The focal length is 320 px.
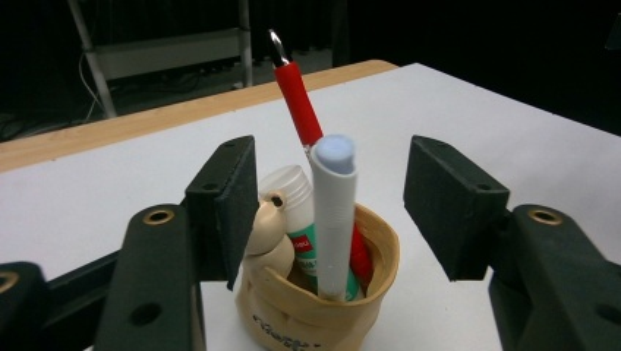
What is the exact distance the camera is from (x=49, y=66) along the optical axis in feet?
4.452

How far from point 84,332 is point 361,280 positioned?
14.5 cm

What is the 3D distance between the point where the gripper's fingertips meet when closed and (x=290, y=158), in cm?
23.9

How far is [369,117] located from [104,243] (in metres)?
0.332

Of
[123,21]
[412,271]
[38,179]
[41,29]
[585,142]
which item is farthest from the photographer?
[123,21]

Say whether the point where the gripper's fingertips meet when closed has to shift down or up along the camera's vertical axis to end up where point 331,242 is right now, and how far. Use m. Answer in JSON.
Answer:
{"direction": "down", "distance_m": 0.026}

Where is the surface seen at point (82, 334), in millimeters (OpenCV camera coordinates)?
(-46, 32, 63)

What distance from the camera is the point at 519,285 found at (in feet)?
0.238

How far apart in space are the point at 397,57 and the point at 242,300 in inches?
52.28

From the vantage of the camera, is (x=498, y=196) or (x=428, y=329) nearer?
(x=498, y=196)

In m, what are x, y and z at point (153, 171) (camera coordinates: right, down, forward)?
(-0.154, -0.004, 0.311)

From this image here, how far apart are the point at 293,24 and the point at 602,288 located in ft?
8.578

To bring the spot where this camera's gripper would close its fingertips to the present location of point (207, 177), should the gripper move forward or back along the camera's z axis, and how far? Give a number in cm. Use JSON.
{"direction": "back", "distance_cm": 2.7}

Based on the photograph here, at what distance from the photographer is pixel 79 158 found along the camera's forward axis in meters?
0.320

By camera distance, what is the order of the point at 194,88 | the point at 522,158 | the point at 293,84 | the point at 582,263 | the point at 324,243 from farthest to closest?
the point at 194,88 → the point at 522,158 → the point at 293,84 → the point at 324,243 → the point at 582,263

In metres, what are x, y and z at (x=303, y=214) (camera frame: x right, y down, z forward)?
(-0.003, 0.019, 0.158)

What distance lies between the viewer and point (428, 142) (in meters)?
0.107

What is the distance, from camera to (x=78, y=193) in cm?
28.1

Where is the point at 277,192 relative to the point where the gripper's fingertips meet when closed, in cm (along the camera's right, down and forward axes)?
(-1.9, 1.2, 3.2)

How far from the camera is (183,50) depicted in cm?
160.0

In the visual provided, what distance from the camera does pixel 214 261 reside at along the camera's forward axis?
0.079 metres

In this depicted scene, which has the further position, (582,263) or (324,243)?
(324,243)

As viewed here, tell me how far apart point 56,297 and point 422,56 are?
52.03 inches

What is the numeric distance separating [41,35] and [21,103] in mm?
350

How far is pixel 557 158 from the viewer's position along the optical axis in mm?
379

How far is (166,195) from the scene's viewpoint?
0.287m

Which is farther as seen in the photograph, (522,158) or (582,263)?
(522,158)
